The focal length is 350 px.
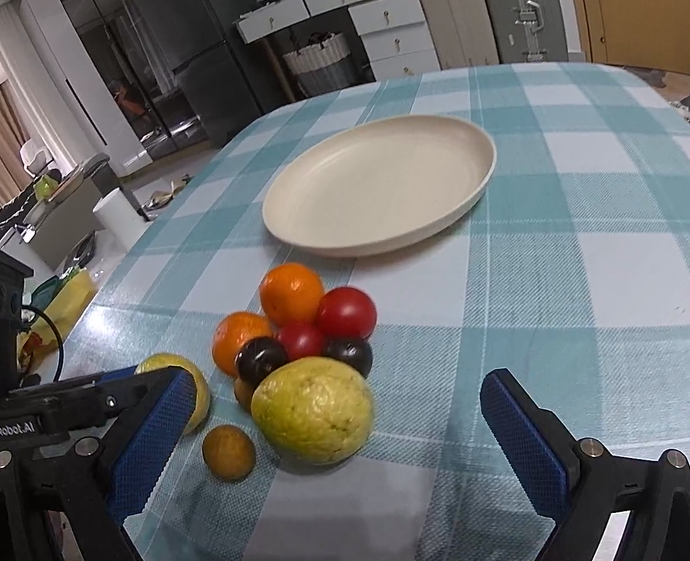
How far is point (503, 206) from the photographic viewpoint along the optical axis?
23.4 centimetres

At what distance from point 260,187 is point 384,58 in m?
1.611

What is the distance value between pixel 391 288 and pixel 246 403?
110 mm

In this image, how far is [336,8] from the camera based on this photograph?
1.401m

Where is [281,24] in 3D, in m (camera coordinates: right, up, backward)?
(-0.337, 1.380, -1.506)

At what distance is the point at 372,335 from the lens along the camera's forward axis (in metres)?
0.198

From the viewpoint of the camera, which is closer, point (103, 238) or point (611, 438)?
point (611, 438)

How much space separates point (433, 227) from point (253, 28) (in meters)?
1.999

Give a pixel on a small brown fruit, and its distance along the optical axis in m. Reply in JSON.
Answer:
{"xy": [229, 451], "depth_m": 0.149}

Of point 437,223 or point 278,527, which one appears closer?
point 278,527

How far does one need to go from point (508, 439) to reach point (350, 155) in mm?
308

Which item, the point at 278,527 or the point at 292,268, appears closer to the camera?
the point at 278,527

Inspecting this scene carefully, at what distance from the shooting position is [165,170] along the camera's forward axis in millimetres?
2358

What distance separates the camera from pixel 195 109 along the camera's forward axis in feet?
6.784

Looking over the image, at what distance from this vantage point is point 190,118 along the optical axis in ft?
7.478

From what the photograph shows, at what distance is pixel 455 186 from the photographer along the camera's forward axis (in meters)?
0.260

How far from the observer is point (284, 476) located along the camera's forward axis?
154mm

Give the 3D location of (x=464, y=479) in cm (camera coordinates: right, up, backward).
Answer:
(5.2, -8.6, -12.7)
